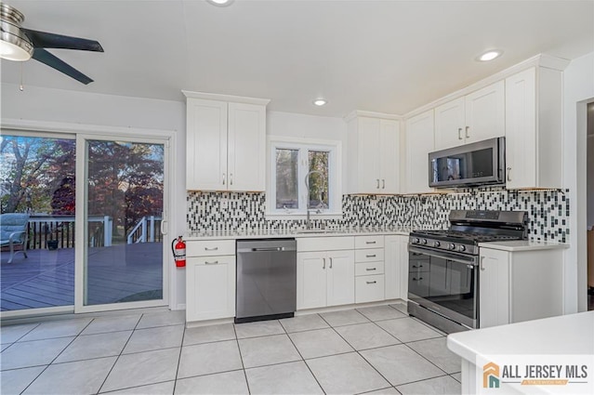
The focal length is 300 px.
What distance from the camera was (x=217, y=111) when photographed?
10.9 ft

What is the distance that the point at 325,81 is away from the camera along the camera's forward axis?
294 centimetres

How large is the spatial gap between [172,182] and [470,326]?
130 inches

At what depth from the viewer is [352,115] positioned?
393cm

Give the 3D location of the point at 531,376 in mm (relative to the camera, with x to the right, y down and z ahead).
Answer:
(506, 387, 655)

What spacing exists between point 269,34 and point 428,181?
247 cm

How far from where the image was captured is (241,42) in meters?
2.23

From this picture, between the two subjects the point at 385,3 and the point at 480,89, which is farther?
the point at 480,89

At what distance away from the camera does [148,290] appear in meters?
3.51

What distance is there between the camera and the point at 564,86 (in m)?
2.54

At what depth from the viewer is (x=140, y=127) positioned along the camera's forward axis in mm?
3431

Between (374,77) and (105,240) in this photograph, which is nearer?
(374,77)

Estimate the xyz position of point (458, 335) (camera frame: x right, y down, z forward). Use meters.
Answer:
(0.46, 0.39, 0.86)

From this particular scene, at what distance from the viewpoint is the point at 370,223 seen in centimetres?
425

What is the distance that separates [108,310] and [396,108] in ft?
13.4

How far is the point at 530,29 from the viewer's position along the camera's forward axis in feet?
6.76

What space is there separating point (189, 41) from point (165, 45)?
0.21m

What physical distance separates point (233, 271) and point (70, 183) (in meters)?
2.02

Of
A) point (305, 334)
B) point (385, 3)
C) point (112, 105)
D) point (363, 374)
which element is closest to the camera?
point (385, 3)

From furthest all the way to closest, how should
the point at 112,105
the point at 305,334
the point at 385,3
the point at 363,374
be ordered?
the point at 112,105
the point at 305,334
the point at 363,374
the point at 385,3

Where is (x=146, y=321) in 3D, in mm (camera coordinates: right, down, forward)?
(-1570, 1289, 3169)

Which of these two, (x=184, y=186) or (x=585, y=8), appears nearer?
(x=585, y=8)

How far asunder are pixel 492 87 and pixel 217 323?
11.4 feet
